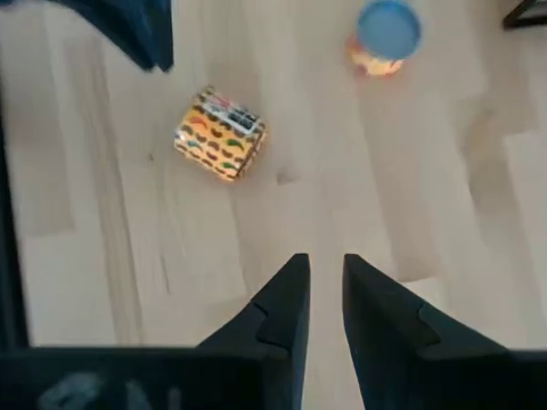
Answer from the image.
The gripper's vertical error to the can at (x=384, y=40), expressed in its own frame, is 78 mm up.
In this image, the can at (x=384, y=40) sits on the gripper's right.
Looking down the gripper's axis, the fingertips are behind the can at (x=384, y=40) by 282 mm.
